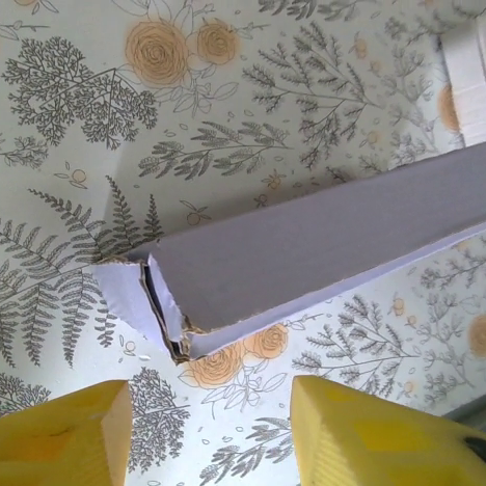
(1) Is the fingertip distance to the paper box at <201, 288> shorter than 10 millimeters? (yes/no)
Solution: No.
